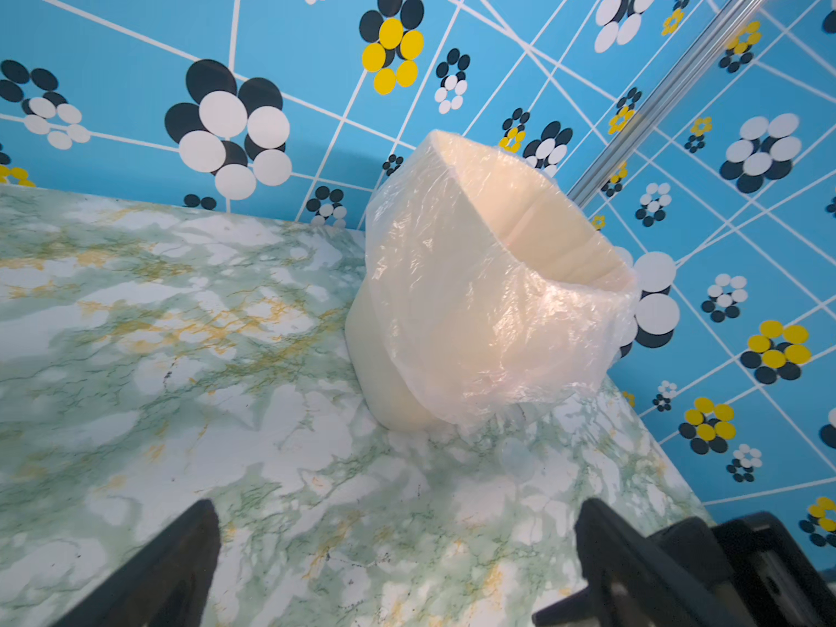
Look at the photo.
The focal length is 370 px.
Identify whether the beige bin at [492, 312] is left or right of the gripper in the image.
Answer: right
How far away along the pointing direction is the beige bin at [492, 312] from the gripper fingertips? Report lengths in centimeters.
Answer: 17.7
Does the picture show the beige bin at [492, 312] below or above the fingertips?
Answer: above
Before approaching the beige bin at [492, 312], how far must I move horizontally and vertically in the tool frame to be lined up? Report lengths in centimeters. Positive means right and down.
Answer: 7.4, 3.5
